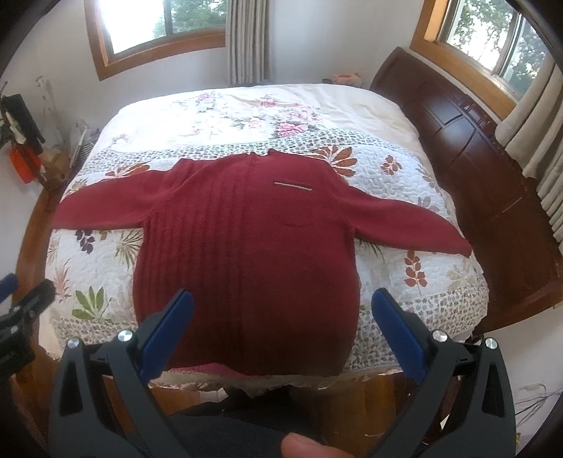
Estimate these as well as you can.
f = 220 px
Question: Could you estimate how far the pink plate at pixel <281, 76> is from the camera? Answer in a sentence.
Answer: I can't spot any pink plate.

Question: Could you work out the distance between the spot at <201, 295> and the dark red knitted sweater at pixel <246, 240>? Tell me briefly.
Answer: approx 5.5 inches

